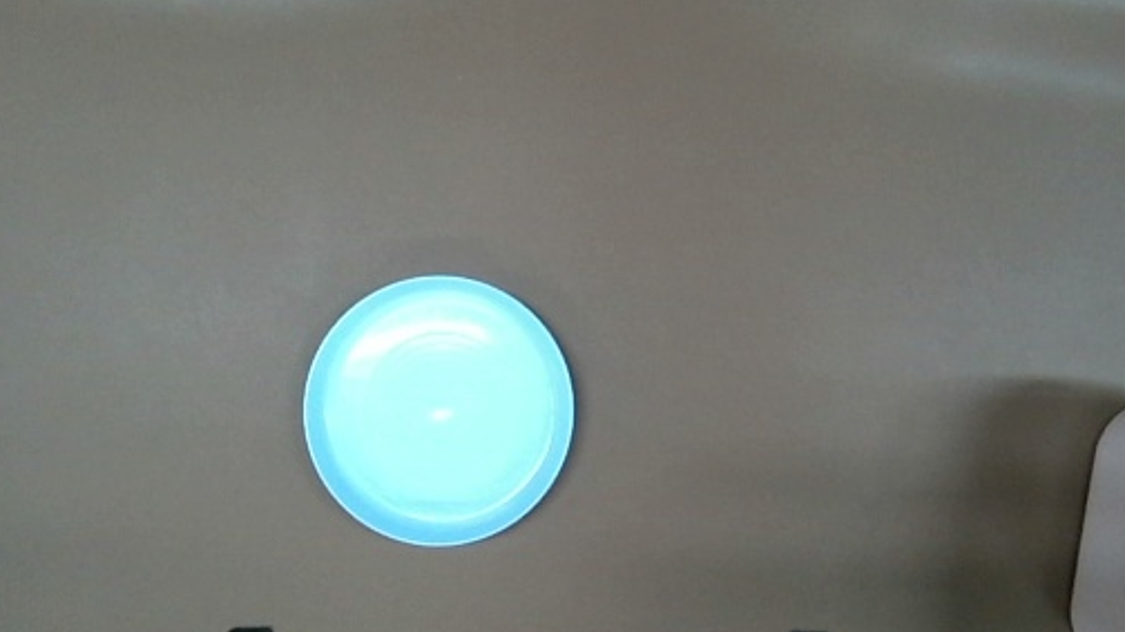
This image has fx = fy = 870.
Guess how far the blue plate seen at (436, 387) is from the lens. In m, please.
It's roughly 0.606 m from the lens.
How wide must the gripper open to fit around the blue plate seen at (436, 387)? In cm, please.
Maybe 18.5 cm.
